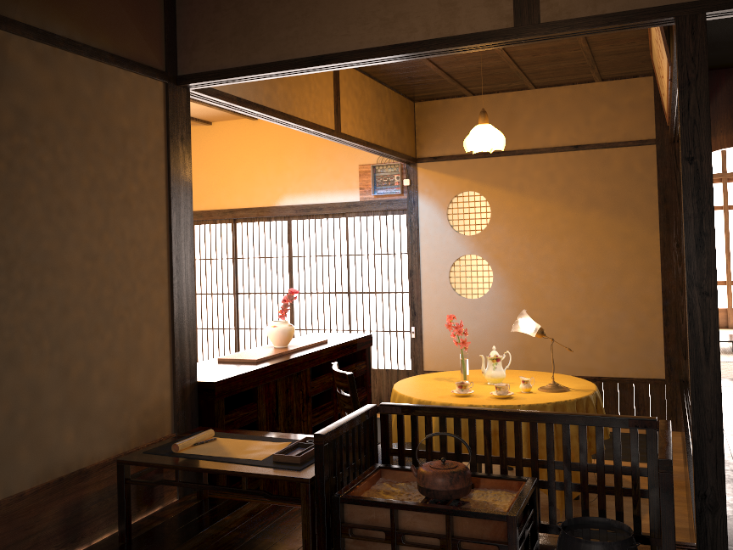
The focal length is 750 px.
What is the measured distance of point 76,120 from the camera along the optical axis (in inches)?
119

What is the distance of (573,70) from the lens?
6.18 m

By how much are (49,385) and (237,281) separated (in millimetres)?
5230

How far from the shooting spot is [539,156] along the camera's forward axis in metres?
6.84

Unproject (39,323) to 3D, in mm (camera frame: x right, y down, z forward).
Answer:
(-1243, 185, 2836)

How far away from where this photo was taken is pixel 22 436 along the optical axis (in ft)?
9.06

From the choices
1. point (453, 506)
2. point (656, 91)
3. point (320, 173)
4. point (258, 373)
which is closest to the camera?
point (453, 506)

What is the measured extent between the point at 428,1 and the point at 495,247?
13.3 feet

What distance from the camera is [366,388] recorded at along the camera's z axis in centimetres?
570

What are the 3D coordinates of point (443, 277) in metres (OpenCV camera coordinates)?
(0.73, 0.02, 7.21)

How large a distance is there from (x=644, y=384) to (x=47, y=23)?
5.55 m

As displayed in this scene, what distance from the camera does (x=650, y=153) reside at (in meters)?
6.50

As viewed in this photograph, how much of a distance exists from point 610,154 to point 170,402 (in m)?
4.62

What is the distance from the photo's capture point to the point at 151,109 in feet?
11.4

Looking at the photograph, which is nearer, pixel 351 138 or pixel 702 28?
pixel 702 28

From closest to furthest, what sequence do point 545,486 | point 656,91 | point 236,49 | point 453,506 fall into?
point 453,506
point 545,486
point 236,49
point 656,91

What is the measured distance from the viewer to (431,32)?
3.17 meters

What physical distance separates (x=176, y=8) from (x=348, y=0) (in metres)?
0.92

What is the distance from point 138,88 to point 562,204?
174 inches

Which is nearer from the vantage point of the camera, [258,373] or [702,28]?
[702,28]

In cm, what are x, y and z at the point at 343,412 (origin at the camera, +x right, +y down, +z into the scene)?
(-13, 77, 427)

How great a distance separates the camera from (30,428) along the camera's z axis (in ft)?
9.17

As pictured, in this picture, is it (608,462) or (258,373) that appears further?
(608,462)
